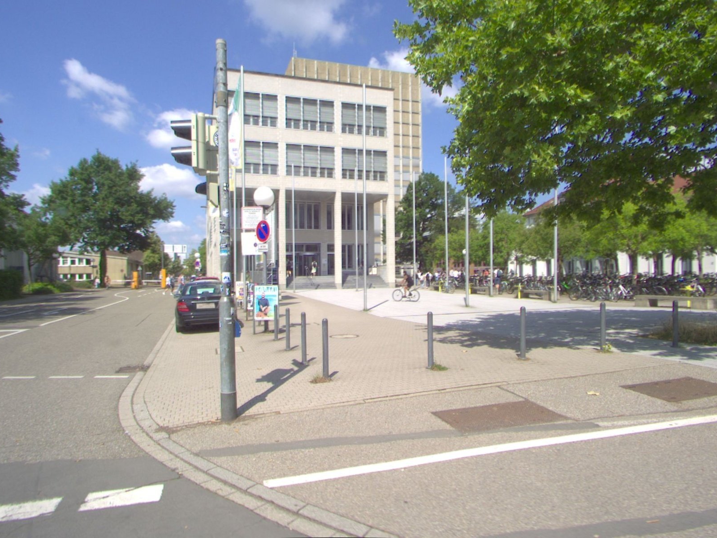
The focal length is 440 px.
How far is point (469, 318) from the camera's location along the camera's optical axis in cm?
1611

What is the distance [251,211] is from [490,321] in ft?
29.0

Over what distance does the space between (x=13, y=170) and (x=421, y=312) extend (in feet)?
118

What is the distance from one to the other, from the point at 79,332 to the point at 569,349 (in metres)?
12.4

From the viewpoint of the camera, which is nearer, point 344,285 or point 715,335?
point 715,335

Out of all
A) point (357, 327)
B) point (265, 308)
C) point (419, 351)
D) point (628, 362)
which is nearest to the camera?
point (628, 362)

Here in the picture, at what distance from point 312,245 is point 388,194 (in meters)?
12.8

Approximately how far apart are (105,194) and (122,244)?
40.3 feet

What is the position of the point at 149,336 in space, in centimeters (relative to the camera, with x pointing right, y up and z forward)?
(-569, -177, 1161)

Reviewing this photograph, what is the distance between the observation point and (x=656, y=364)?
6822mm

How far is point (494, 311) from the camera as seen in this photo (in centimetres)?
1967

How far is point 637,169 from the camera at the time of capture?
33.5ft

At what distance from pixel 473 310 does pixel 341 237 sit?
23812 mm

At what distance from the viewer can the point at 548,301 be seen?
2457 centimetres

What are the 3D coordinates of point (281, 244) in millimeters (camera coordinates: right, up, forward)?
(-7115, 2148, 40226)

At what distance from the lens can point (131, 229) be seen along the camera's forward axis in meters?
69.7

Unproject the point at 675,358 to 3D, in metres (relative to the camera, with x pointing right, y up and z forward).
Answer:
(5.03, -1.37, 7.27)

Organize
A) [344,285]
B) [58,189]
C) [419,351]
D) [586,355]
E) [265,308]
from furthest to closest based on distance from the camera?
[58,189], [344,285], [265,308], [419,351], [586,355]

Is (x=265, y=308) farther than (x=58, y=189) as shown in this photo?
No

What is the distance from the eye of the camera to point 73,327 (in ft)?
43.5

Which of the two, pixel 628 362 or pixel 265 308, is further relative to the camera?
pixel 265 308

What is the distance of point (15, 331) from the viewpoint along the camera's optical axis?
11.9 metres

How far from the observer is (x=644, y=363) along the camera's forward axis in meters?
6.93
